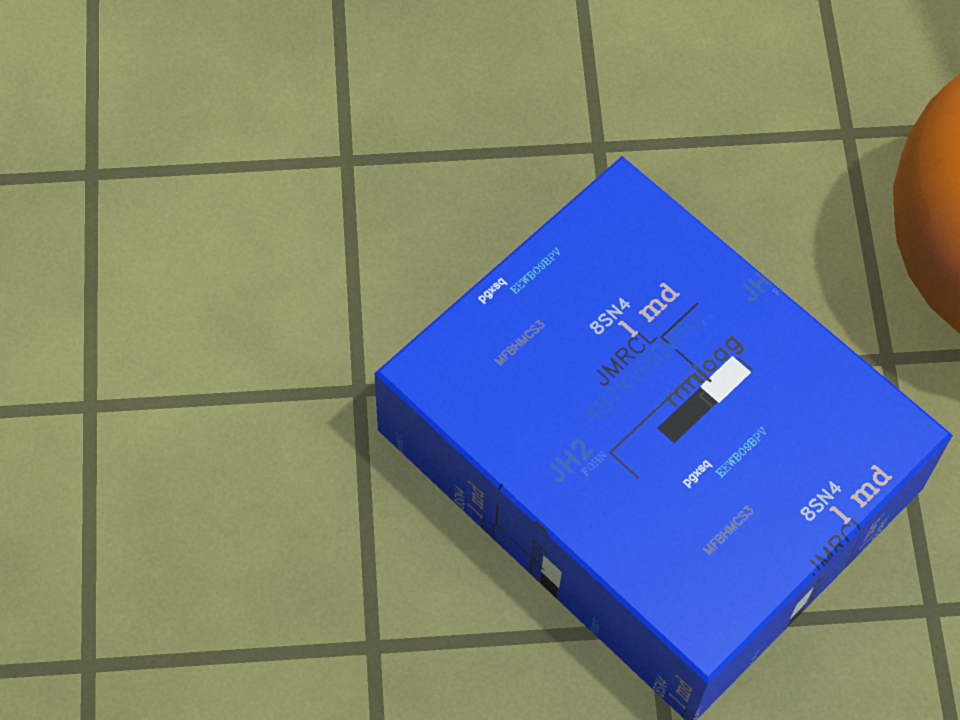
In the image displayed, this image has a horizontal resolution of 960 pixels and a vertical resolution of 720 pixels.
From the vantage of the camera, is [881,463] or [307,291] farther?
[307,291]

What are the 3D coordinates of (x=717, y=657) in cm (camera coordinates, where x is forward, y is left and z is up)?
(37.3, -4.2, -5.3)

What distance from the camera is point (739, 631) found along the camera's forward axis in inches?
14.79

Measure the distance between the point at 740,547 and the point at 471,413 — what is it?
0.184 feet

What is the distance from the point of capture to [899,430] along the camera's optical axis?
0.393 metres

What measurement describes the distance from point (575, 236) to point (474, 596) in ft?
0.240

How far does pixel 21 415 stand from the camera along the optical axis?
0.423 m

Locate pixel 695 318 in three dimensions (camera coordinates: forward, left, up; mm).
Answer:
(403, -42, 8)

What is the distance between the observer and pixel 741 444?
0.392 meters

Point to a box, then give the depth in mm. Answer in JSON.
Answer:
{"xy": [656, 434], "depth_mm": 392}

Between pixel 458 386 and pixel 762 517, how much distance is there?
62 mm

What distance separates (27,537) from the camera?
41.2 centimetres

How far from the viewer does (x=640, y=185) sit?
41.5cm

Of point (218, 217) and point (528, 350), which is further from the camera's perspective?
point (218, 217)

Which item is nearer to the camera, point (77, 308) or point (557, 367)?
point (557, 367)

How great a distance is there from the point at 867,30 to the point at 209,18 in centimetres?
14.7

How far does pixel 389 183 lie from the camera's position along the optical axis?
448 mm

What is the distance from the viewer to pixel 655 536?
1.257 ft
